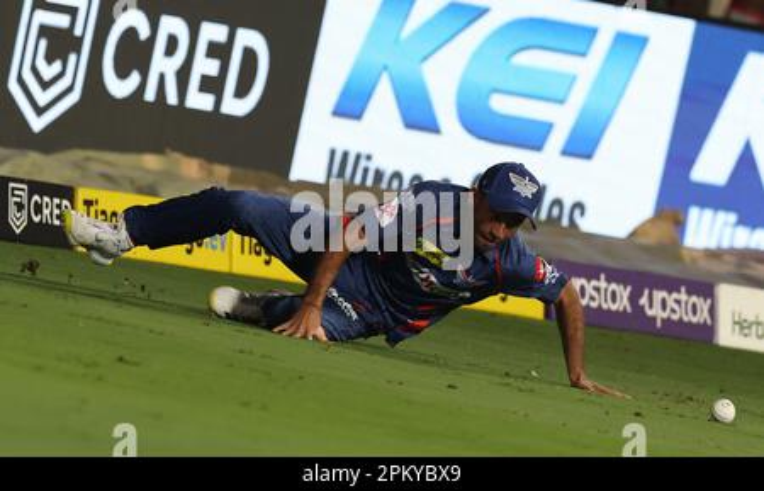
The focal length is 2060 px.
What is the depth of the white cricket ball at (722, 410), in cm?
1225.0
